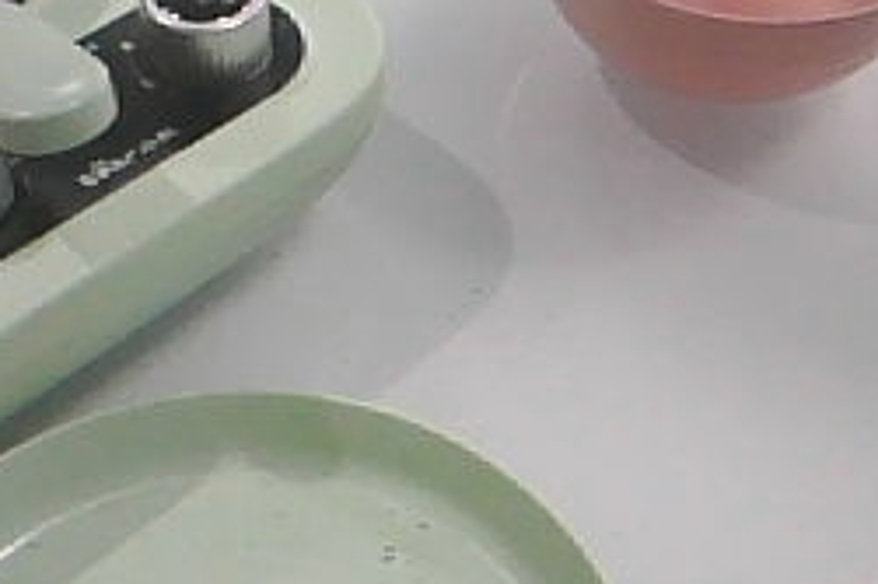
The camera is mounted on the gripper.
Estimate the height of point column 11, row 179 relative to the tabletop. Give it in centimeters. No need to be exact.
~7 centimeters
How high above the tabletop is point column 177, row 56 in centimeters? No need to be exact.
~7 centimeters
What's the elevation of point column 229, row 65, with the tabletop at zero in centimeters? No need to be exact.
~7 centimeters
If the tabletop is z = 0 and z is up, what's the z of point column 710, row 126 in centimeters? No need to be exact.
~0 centimeters
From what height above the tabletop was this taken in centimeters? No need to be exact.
~36 centimeters
